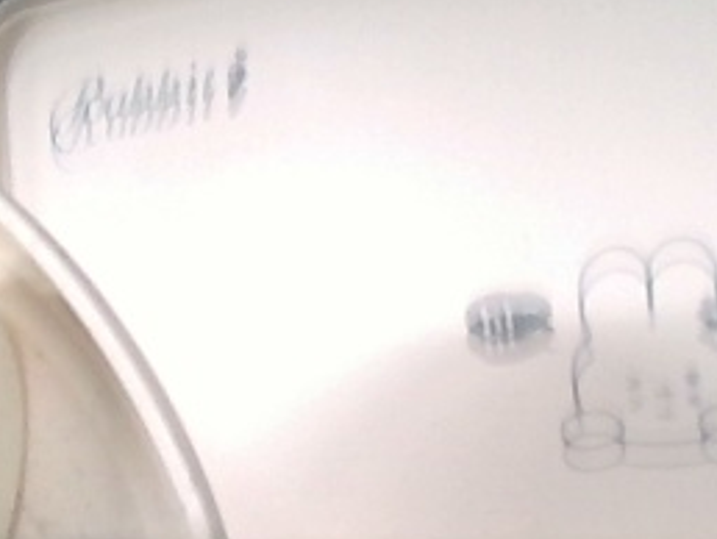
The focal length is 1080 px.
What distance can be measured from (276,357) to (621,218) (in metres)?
0.12

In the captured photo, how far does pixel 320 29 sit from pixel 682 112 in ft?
0.40

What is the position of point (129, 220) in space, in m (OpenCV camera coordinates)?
(-0.084, -0.017, 0.391)

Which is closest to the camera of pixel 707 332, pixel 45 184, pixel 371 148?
pixel 707 332

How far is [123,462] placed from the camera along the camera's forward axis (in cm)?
16.1

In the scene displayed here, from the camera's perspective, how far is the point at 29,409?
0.550 ft

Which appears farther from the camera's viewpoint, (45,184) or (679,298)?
(45,184)

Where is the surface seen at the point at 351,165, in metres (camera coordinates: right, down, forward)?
(-0.003, -0.034, 0.363)

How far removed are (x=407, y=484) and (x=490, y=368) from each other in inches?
1.85

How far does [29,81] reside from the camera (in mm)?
412

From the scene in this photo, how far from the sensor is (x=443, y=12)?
0.36m

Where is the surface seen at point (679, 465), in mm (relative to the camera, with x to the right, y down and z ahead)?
(94, 58, 318)

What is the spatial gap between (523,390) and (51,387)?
0.652ft

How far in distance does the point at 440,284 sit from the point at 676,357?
0.249ft

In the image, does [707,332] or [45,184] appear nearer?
[707,332]

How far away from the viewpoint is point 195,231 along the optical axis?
1.250 feet

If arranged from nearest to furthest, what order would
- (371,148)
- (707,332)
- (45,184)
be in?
(707,332)
(371,148)
(45,184)

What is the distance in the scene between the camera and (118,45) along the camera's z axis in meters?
0.40

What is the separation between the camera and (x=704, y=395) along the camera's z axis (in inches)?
12.51

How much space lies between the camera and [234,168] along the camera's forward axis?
0.38 m

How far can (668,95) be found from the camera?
0.33 metres
